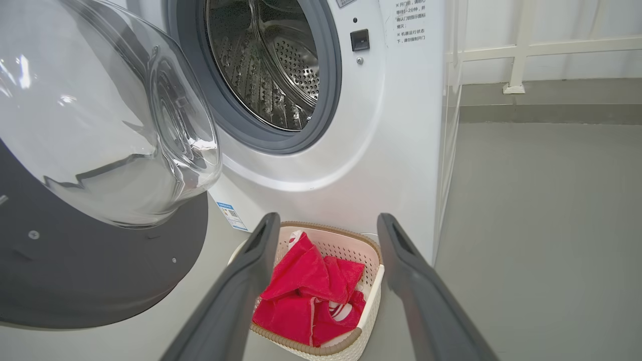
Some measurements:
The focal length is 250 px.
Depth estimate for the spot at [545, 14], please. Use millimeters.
About 808 mm from the camera.
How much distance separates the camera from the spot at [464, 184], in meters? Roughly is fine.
0.71 m, roughly.
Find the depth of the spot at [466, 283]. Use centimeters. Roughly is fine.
48 cm from the camera.
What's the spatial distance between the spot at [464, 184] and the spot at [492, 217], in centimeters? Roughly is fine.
Straight line: 14 cm.
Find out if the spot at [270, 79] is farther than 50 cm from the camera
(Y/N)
Y
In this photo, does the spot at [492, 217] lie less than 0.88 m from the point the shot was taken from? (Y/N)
Y
